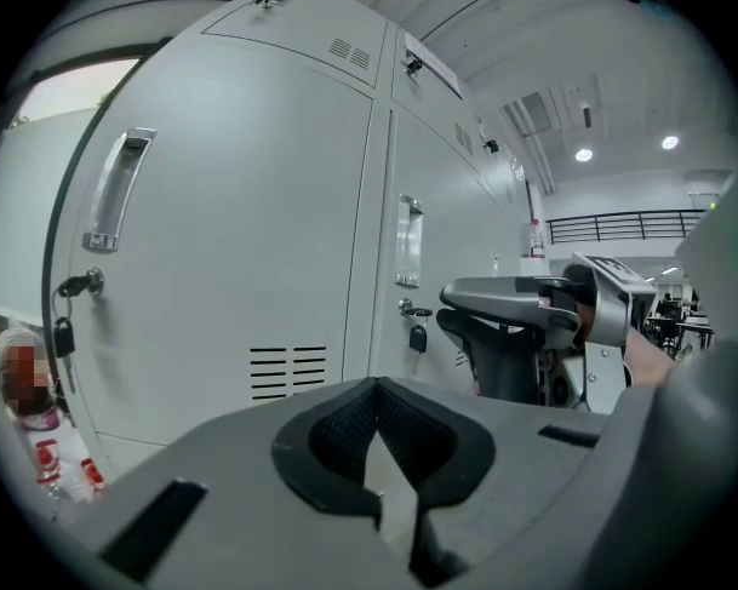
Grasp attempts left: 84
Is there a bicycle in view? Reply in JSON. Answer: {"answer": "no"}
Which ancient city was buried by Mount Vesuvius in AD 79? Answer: Pompeii was buried by the eruption of Mount Vesuvius in AD 79.
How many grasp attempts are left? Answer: There are 84 grasp attempts left.
Depth-wise, how much farther is the surface at (352, 238) than the surface at (276, 417)? Round it. Tell me briefly. Answer: By about 11 cm.
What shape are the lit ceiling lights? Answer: The lit ceiling lights are round.
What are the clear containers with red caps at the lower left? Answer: Plastic bottles
